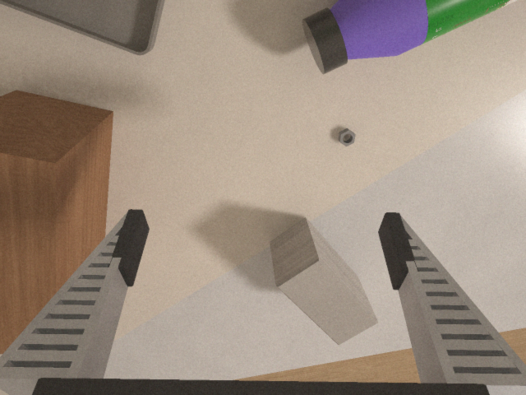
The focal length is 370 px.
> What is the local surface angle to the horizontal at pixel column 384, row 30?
roughly 24 deg
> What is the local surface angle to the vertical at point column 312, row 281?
roughly 90 deg
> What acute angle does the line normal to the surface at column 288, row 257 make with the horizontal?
roughly 0 deg
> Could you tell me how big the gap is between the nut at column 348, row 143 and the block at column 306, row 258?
roughly 6.0 centimeters
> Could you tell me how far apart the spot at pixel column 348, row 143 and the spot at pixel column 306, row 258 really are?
roughly 8.0 centimeters
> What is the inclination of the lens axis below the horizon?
roughly 62 deg
